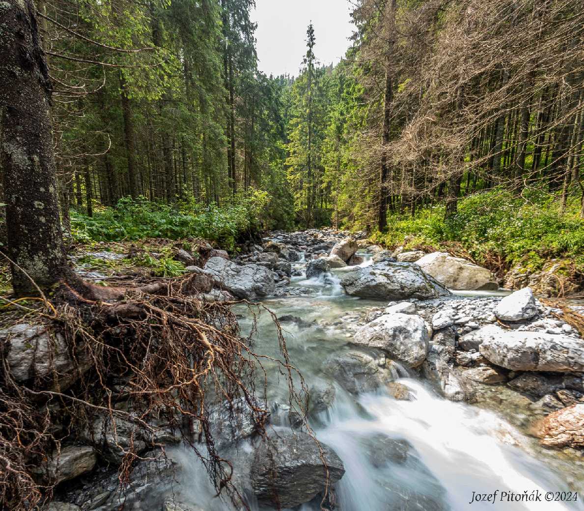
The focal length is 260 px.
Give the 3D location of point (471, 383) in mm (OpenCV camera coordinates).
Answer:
(2760, 1961, 3971)

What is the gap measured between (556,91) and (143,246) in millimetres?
14970

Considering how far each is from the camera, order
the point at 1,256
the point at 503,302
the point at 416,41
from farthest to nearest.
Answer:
the point at 416,41
the point at 503,302
the point at 1,256

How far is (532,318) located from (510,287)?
3.08m

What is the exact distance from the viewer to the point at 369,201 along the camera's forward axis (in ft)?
50.0

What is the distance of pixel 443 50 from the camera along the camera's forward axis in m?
6.99

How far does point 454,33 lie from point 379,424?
930 cm

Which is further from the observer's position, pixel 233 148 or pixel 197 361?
pixel 233 148

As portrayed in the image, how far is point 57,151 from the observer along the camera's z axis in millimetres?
6043

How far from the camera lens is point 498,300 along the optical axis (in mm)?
5520

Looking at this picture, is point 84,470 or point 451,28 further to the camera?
point 451,28

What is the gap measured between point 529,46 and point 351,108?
16388 millimetres

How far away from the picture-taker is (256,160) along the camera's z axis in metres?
19.6

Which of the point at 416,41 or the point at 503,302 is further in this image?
the point at 416,41

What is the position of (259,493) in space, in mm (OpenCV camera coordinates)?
(-319, 2306, 2504)

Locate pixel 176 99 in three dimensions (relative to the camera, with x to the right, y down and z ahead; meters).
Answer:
(-5.27, -7.11, 11.77)

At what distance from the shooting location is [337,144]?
84.3 ft

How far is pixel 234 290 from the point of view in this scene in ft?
22.9

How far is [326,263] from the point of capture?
10.3 metres

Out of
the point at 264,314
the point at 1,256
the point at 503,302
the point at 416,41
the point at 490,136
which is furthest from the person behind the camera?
the point at 490,136

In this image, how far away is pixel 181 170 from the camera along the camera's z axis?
22531 millimetres

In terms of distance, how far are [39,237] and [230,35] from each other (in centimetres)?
1921

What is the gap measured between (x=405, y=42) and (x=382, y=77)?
2196 millimetres
